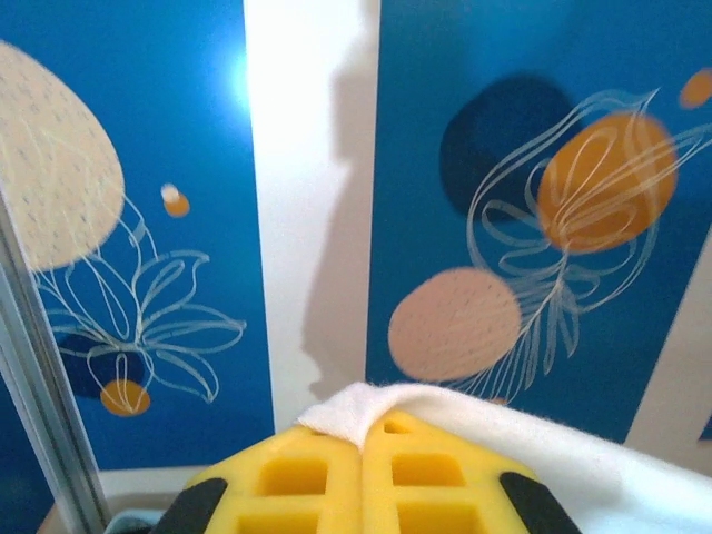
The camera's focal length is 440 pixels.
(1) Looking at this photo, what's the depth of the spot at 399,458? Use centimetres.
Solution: 7.1cm
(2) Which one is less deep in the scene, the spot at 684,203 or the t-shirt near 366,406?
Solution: The t-shirt near 366,406
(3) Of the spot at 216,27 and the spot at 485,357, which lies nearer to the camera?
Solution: The spot at 216,27
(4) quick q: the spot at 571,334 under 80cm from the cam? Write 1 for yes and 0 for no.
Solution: 1
